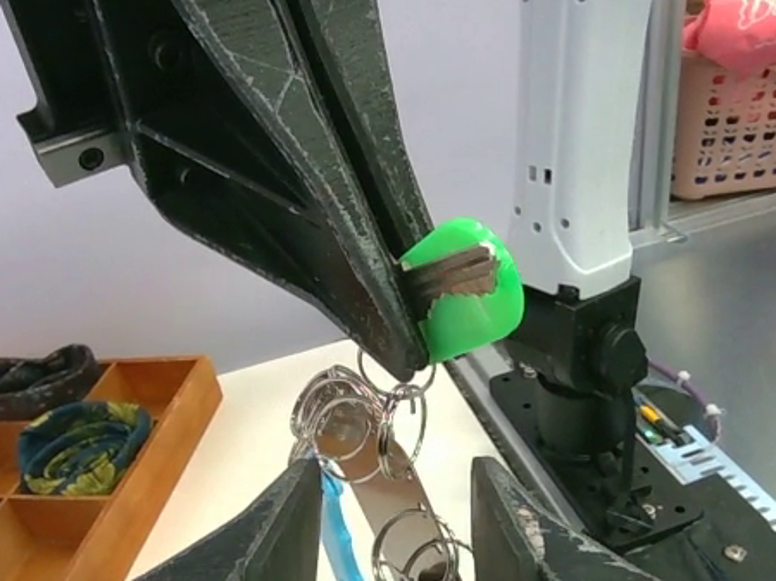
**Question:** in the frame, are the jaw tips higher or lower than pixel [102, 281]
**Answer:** Lower

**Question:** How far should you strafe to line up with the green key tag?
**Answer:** 0.5 inches right

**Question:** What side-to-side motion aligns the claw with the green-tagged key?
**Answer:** 0.5 inches right

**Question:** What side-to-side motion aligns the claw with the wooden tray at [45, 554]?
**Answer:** 10.0 inches left

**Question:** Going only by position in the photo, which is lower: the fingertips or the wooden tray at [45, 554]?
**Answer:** The wooden tray at [45, 554]

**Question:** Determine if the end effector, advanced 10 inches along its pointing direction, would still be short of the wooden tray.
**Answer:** No

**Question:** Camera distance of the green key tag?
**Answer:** 4.7 inches

